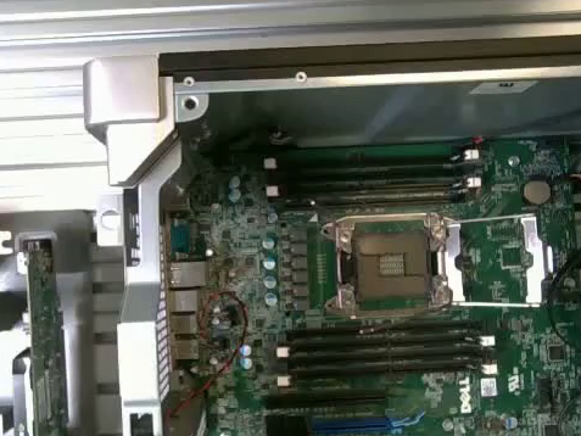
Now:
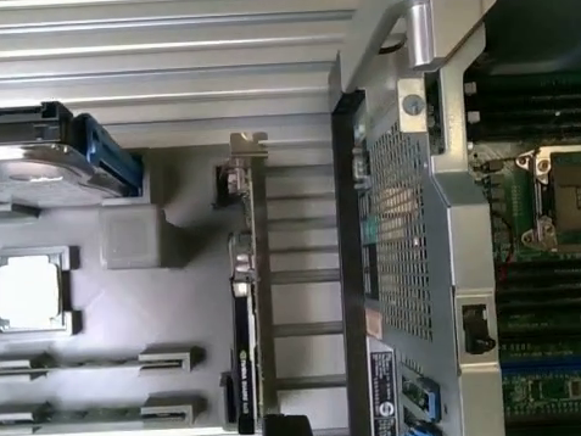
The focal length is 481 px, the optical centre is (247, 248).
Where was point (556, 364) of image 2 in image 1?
[354, 426]
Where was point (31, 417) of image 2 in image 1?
out of view
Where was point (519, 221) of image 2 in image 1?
[324, 288]
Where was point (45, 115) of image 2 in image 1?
out of view
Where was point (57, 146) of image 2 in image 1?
out of view
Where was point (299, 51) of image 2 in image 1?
hidden
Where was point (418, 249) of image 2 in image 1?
hidden
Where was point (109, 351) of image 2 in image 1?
out of view
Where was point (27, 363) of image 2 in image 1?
out of view
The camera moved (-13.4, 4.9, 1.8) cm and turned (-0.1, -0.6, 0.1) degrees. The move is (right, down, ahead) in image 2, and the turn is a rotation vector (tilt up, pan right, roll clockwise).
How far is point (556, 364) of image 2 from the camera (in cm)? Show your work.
Match in image 1: (354, 426)
Lens distortion: small
Corrected for the turn = (354, 426) rotated by (0.1, 0.6, -0.1) degrees = (360, 425)
Parallax in x = 360 - 556 = -196 px
Pixels from centre = 360 - 247 = 113 px
Depth = (focal length · move right - pixels from centre · move ahead) / parallax = (481 · (-13.4) - 113 · 1.8) / (-196) = (-6445.4 - 203.4) / (-196) = -6648.8 / (-196) = 33.9 cm
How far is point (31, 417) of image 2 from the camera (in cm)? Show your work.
Match in image 1: out of view, so can't triangulate
Depth by eye ≈ 32.8 cm
